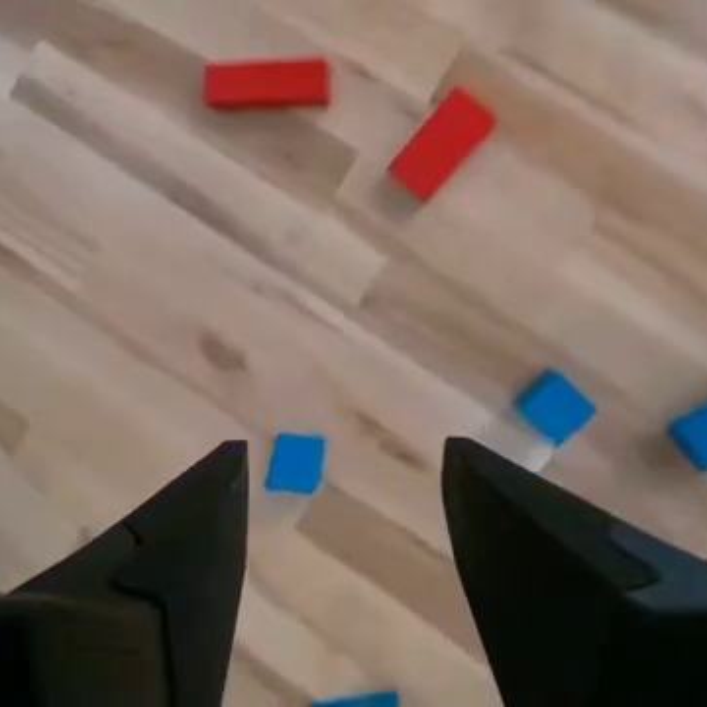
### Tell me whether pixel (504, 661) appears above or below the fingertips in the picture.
below

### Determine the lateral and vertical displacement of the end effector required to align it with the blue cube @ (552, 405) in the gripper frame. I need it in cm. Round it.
right: 13 centimeters and down: 10 centimeters

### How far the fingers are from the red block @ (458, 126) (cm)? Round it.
30 centimeters

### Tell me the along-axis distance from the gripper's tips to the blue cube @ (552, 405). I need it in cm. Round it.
23 centimeters

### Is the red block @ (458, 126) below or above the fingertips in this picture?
above

